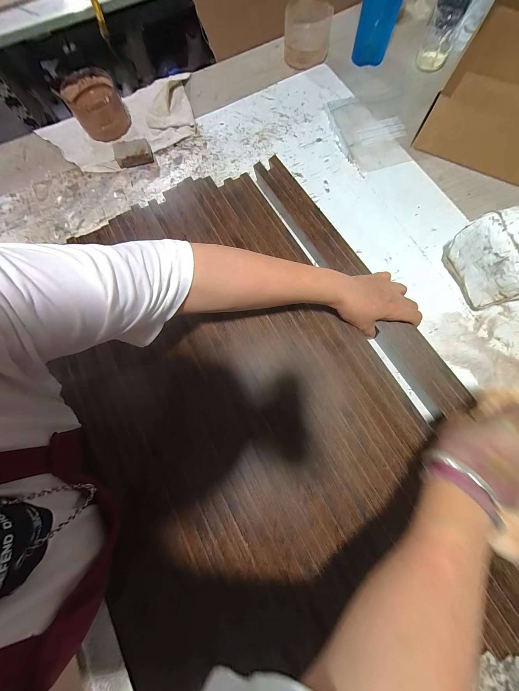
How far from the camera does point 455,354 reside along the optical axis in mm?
359

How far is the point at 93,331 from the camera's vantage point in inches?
7.65

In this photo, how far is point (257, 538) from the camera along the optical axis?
0.269 m

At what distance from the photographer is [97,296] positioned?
18.0cm

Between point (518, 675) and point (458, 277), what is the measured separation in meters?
0.521

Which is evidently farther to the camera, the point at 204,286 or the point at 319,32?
the point at 319,32

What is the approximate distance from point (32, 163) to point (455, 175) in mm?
916

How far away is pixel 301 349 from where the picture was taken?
0.324 metres

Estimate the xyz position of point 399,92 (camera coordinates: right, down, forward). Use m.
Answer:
(0.316, -0.572, 0.507)

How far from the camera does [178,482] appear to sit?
0.291m

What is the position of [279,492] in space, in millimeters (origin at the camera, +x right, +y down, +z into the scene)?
(25, 185, 282)

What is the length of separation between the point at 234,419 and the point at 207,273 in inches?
7.54

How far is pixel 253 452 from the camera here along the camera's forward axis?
29.1 centimetres

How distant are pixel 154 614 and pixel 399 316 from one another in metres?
0.464

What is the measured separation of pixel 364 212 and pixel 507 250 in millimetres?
226

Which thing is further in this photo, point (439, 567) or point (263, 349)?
point (263, 349)

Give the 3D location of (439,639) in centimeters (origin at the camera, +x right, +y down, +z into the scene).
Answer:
(11.8, 19.4, 14.8)

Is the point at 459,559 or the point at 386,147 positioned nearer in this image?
the point at 459,559

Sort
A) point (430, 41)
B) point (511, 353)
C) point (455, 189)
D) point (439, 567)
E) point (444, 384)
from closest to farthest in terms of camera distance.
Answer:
point (439, 567) → point (444, 384) → point (511, 353) → point (455, 189) → point (430, 41)

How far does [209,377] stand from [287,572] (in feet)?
0.816

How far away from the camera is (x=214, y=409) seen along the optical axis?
0.313m

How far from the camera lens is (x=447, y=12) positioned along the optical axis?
1.570ft

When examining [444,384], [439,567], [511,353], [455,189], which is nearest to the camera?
[439,567]
